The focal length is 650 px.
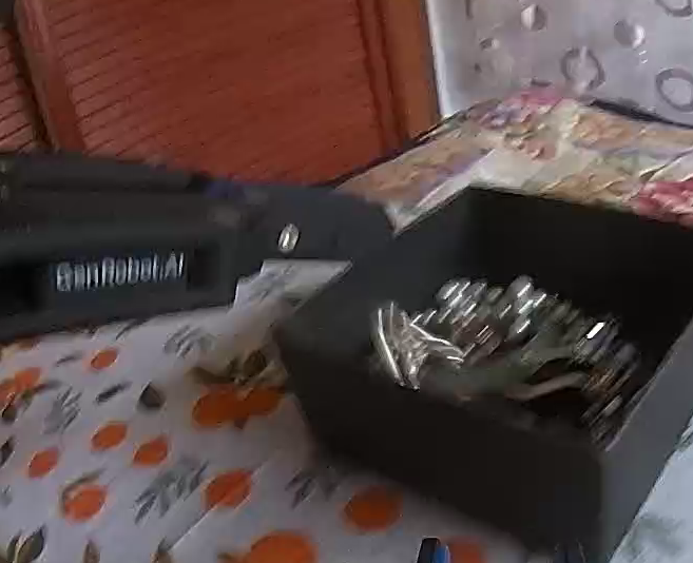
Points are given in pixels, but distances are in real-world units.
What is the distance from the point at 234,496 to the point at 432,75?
7.571 ft

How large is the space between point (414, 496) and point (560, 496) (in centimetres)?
6.9

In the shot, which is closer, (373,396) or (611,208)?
(373,396)

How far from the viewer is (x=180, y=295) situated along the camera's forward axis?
0.121 metres

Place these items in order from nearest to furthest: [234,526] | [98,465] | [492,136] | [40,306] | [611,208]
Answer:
[40,306]
[234,526]
[611,208]
[98,465]
[492,136]

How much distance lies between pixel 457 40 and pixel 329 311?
2224mm

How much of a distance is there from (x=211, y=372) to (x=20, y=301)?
0.226 metres

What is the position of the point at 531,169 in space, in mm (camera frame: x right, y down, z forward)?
(337, -218, 1182)

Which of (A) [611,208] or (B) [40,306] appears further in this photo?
(A) [611,208]

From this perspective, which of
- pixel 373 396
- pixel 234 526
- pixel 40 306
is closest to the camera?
pixel 40 306

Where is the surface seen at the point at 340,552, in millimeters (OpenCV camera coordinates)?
(-5, 89, 204)

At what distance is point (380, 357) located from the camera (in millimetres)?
257

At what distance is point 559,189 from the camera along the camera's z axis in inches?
43.47

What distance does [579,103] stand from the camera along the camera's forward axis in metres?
1.354

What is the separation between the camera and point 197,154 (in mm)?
1066

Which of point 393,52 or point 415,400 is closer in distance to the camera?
point 415,400

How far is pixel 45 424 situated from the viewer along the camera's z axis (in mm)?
325

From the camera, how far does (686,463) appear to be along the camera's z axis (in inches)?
7.68

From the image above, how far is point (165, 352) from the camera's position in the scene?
34.9 centimetres

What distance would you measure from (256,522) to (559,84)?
7.000ft

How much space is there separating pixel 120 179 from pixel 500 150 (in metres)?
1.123

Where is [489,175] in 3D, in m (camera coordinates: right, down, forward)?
(0.252, -0.196, 1.152)

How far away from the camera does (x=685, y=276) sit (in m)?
0.228
